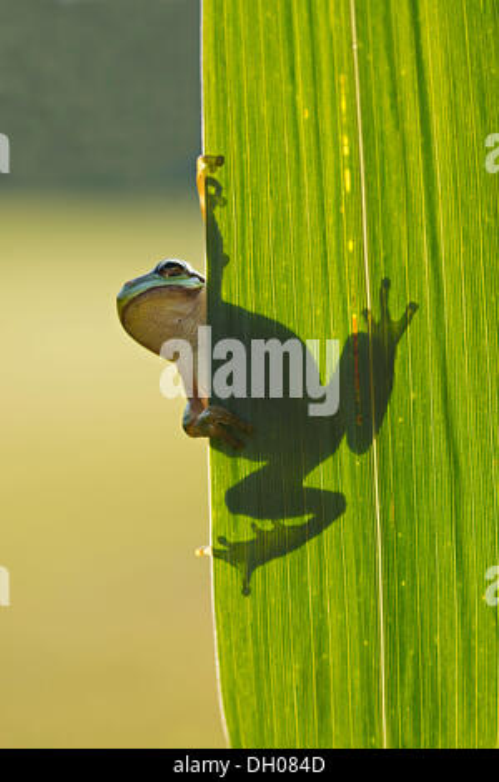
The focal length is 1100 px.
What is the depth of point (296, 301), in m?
0.154
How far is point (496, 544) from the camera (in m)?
0.154
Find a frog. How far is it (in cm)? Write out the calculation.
Pixel: (265, 415)
Edges: (198, 158), (325, 528)
Size in pixels = sqrt((325 - 198)^2 + (528 - 158)^2) = 391 px
Actual size ≈ 5.6 cm
Distance = focal length * actual size / size in pixels = 1100 * 5.6 / 391 = 15.8 cm
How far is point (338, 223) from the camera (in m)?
0.152
